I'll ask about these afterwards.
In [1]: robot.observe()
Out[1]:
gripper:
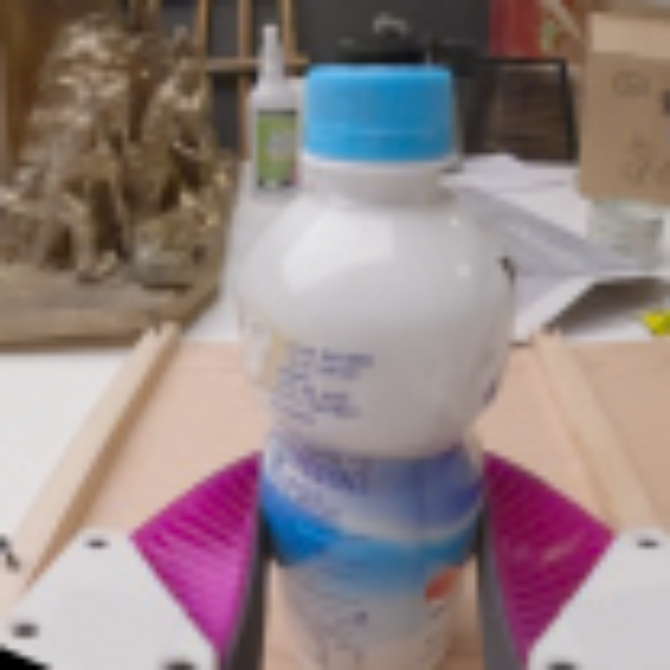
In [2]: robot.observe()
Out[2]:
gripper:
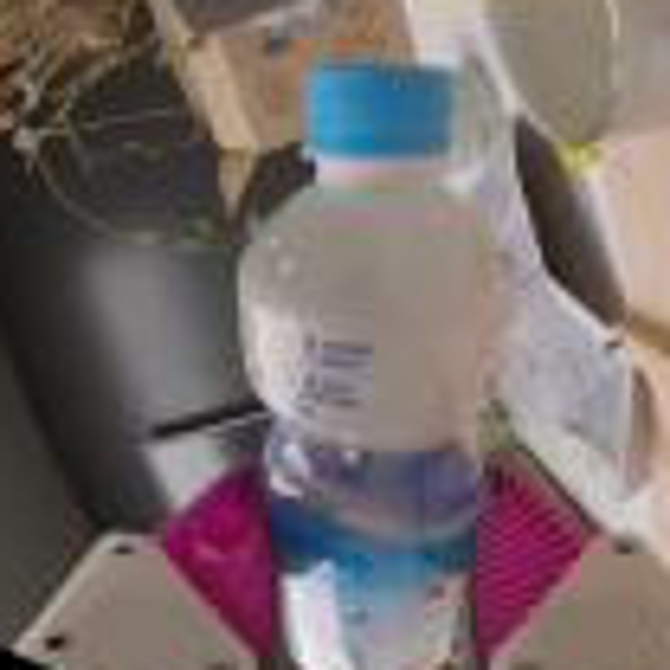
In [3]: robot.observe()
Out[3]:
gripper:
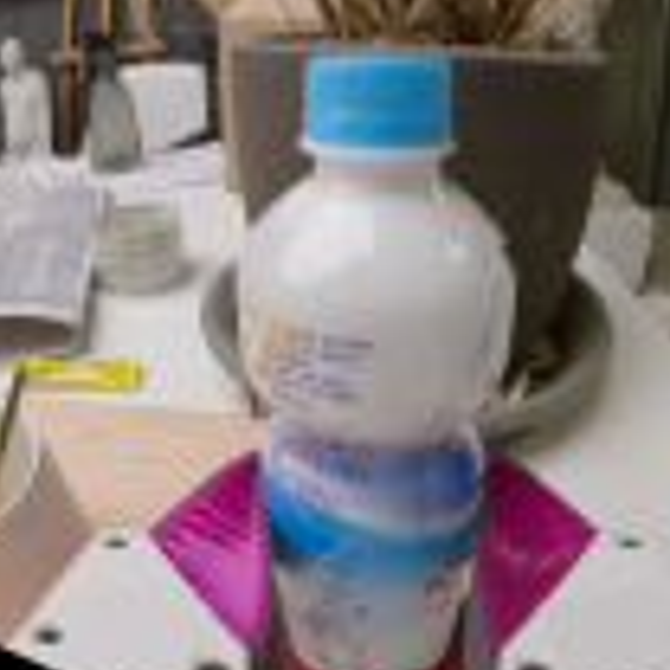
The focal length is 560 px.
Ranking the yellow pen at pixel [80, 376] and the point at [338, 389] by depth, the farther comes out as the yellow pen at pixel [80, 376].
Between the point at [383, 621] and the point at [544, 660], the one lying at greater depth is the point at [383, 621].
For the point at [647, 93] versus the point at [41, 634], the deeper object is the point at [647, 93].
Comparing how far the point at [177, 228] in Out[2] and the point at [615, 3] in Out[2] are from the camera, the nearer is the point at [615, 3] in Out[2].
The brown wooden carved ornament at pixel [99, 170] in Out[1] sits 16 inches from the camera.
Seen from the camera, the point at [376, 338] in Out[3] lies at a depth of 4 inches.
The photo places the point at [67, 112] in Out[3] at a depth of 86 inches.
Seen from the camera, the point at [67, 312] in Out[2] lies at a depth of 98 inches.
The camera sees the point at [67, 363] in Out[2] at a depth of 100 inches.
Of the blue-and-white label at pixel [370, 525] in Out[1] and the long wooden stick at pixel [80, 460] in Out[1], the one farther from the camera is the long wooden stick.
